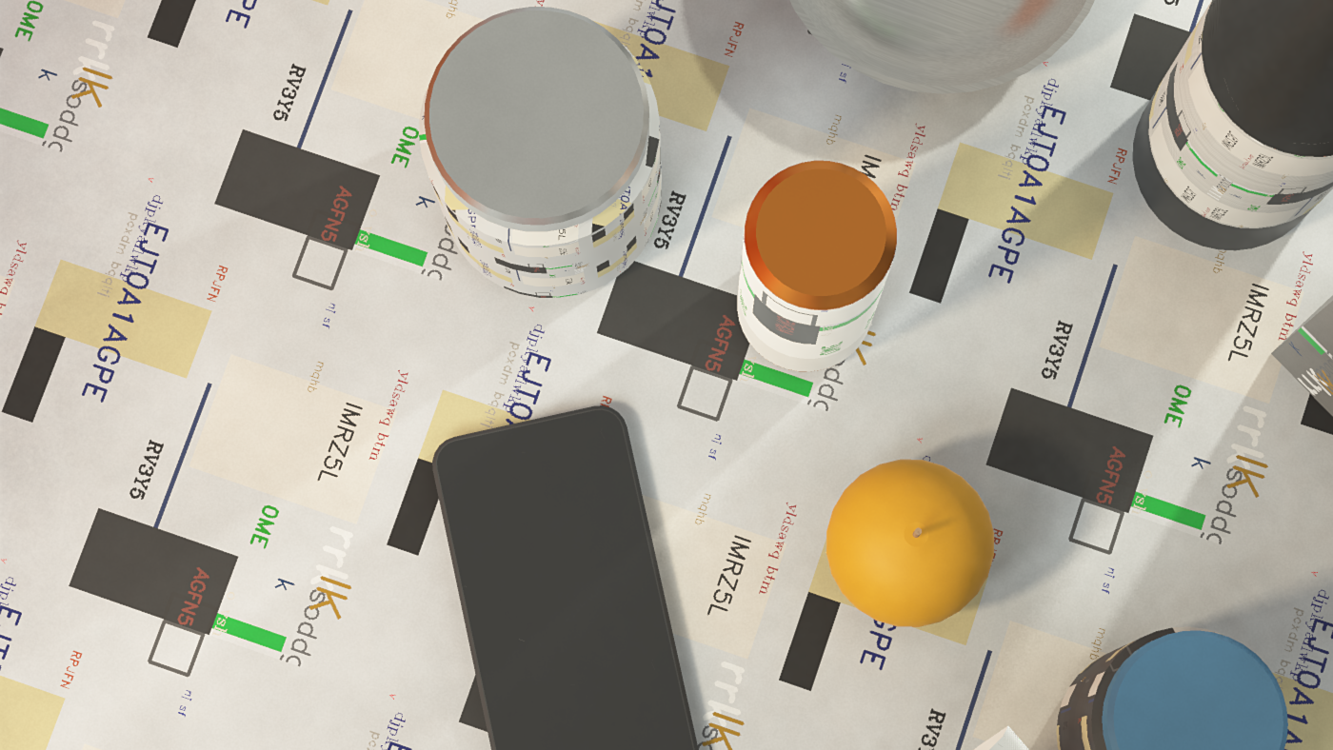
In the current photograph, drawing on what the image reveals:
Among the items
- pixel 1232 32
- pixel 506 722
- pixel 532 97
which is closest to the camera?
pixel 1232 32

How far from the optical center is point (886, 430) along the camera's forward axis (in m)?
1.090

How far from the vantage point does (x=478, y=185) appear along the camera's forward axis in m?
0.982

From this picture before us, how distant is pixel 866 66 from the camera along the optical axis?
42.82 inches

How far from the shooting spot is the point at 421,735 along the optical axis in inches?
42.17

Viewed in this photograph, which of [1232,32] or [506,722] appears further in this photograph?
[506,722]

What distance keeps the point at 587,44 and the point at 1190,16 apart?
270 mm

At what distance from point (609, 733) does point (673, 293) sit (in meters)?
0.174

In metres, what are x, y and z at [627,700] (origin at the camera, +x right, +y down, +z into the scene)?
(-0.015, 0.123, 1.065)

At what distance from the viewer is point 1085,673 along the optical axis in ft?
3.412

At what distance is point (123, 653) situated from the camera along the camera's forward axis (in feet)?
3.534

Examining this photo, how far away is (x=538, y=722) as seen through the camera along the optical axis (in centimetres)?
106.4

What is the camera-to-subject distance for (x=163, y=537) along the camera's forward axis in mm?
1085

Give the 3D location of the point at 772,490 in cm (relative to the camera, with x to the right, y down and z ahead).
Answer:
(4.1, 4.5, 108.6)

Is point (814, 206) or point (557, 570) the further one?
point (557, 570)

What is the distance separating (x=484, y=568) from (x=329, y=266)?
13.6cm

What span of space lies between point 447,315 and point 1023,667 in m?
0.262
